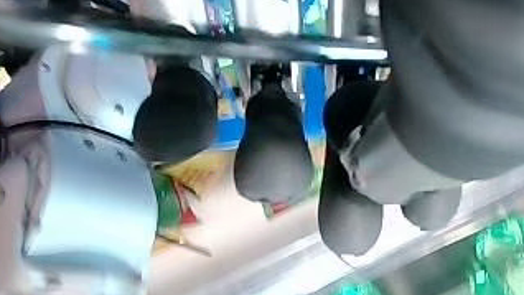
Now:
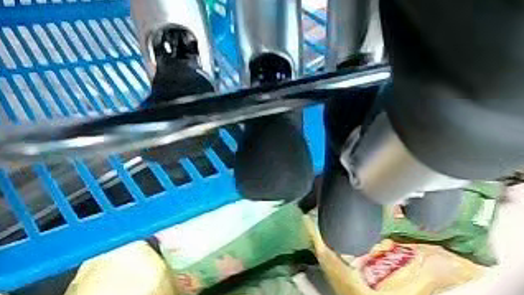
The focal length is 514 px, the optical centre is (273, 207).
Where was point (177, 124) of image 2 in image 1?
moved
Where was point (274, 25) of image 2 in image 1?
moved
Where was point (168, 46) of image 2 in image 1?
moved
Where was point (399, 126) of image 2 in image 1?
on the gripper
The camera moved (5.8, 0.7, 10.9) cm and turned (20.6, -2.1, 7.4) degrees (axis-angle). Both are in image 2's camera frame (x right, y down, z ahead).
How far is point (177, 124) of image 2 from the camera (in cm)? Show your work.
In image 1: it moved, so can't triangulate
Depth by eye ≈ 10.0 cm
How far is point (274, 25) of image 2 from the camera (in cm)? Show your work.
In image 1: it moved, so can't triangulate
Depth by eye ≈ 12.5 cm
